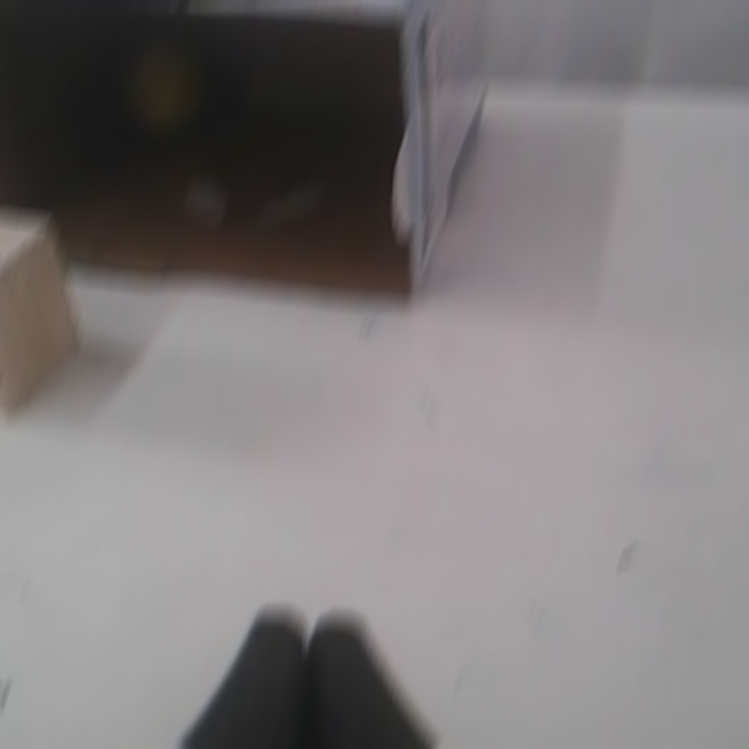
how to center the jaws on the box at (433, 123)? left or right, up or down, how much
2.5 inches to the right and 1.9 inches up

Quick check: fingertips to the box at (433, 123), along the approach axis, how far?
14.8 inches

